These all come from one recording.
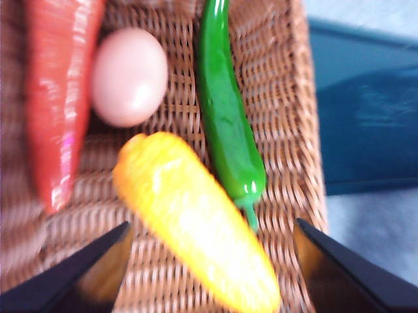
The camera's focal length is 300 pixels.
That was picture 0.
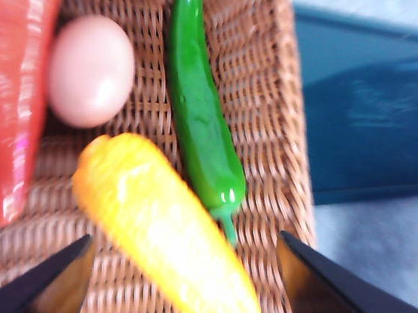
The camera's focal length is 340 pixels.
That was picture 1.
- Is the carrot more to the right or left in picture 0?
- Left
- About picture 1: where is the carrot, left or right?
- Left
